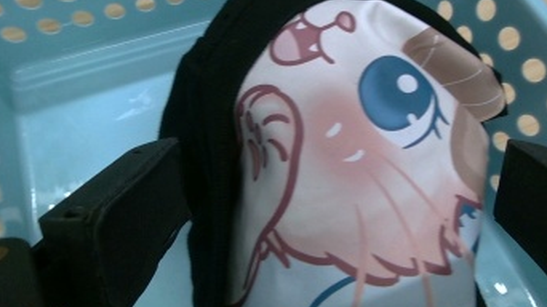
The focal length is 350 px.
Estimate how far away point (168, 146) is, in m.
0.085
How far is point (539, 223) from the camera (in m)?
0.080
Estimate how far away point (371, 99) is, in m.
0.087
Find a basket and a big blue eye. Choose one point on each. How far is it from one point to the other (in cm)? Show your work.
Basket: pixel (90, 19), depth ≈ 16.9 cm
Big blue eye: pixel (399, 96), depth ≈ 8.9 cm
Difference across the image ≈ 13.9 cm
Depth difference = 16.9 − 8.9 = 8.0 cm
Straight-line distance = √(difference across the image² + depth difference²) = √(13.9² + 8.0²) = 16.0 cm
